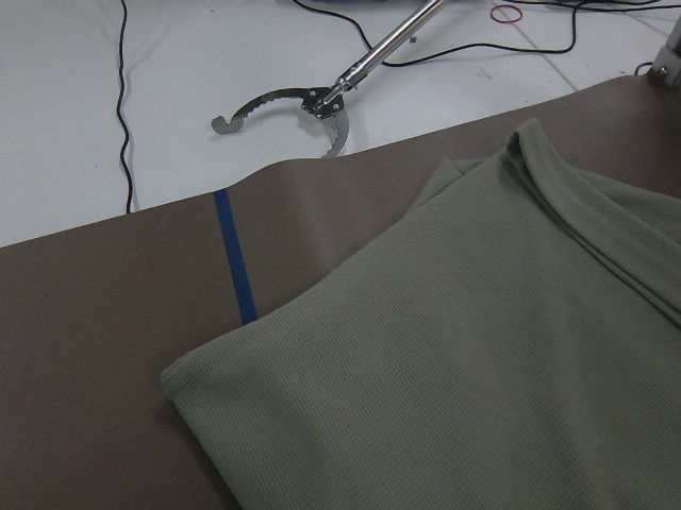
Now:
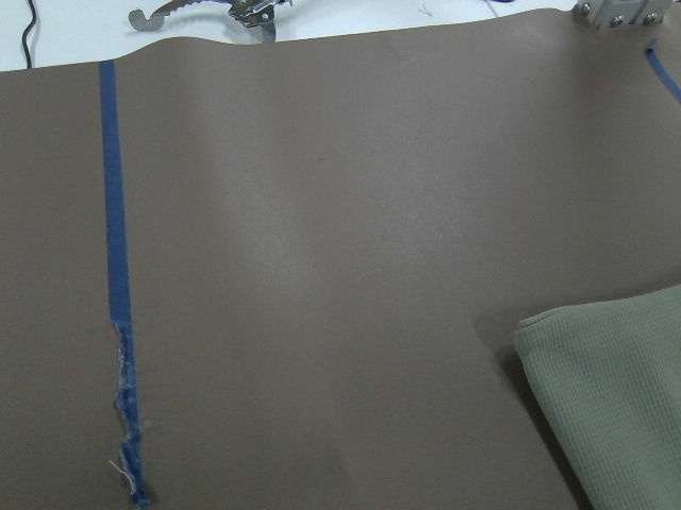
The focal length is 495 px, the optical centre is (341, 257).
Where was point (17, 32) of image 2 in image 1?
[116, 155]
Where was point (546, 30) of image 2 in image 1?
[625, 99]
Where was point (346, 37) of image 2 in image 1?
[431, 135]
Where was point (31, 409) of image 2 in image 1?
out of view
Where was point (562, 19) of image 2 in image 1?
[638, 86]
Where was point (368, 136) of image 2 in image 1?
[472, 236]
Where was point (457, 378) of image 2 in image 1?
[610, 488]
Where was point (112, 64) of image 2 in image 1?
[225, 192]
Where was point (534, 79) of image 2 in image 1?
[623, 153]
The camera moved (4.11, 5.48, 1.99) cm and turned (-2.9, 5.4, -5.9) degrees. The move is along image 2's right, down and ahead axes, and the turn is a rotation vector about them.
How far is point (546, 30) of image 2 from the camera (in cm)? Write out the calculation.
In image 1: (625, 99)
Lens distortion: small
With the camera's turn undone = (625, 99) rotated by (2.9, -5.4, 5.9) degrees = (585, 106)
Disparity in y = 106 - 30 = 76 px
Pixels from centre = 106 - 257 = -151 px
Depth = (focal length × move down - pixels from centre × move ahead) / disparity = (495 × 5.48 - (-151) × 1.99) / 76 = (2712.6 - (-300.49)) / 76 = 3013.09 / 76 = 39.6 cm
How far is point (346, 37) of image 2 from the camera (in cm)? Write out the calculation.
In image 1: (431, 135)
Lens distortion: small
With the camera's turn undone = (431, 135) rotated by (2.9, -5.4, 5.9) degrees = (398, 118)
Disparity in y = 118 - 37 = 81 px
Pixels from centre = 118 - 257 = -139 px
Depth = (focal length × move down - pixels from centre × move ahead) / disparity = (495 × 5.48 - (-139) × 1.99) / 81 = (2712.6 - (-276.61)) / 81 = 2989.21 / 81 = 36.9 cm
